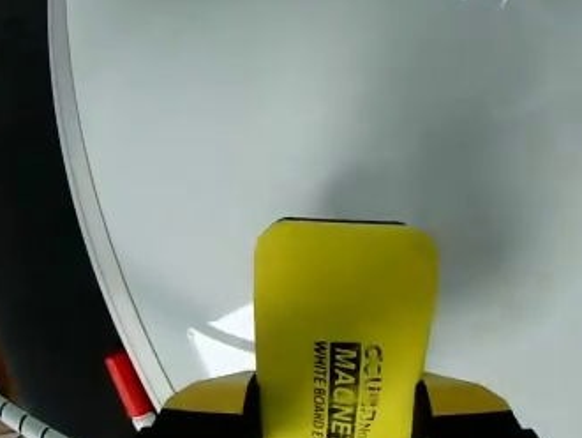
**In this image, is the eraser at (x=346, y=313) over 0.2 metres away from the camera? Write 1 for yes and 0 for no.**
0

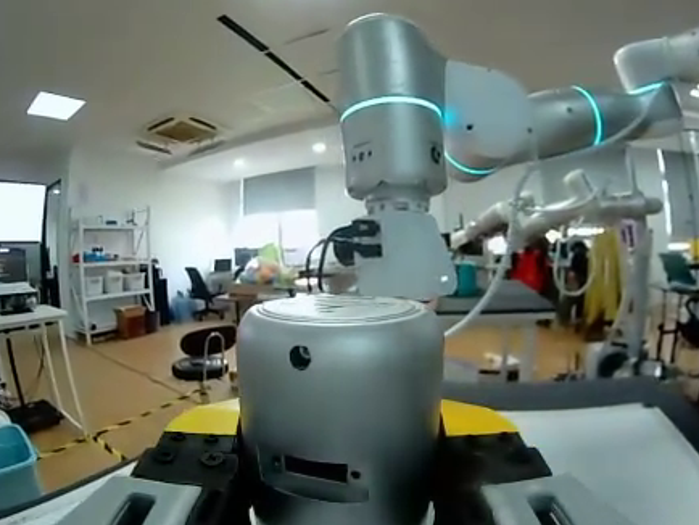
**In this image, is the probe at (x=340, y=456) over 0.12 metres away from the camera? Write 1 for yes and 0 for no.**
0

